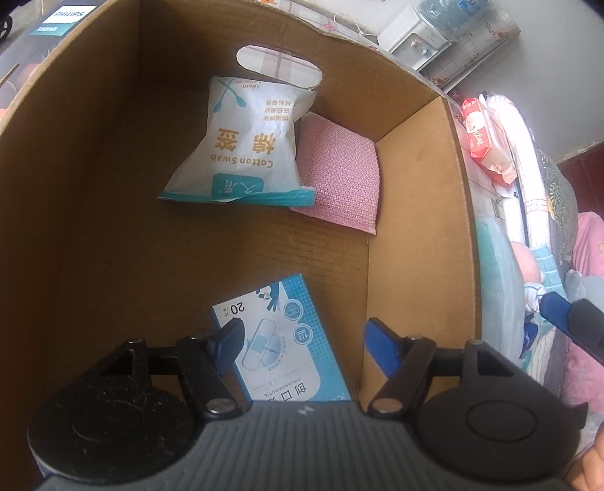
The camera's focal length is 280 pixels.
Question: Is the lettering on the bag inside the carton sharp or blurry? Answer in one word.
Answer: Sharp

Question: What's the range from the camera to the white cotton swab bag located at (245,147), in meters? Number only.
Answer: 0.192

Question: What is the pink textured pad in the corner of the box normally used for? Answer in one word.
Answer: Cleaning

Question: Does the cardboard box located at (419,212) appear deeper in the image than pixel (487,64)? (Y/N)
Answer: N

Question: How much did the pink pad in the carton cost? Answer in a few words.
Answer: Can't tell from the photo.

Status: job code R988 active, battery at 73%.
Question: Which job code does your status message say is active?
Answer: The active job code is R988.

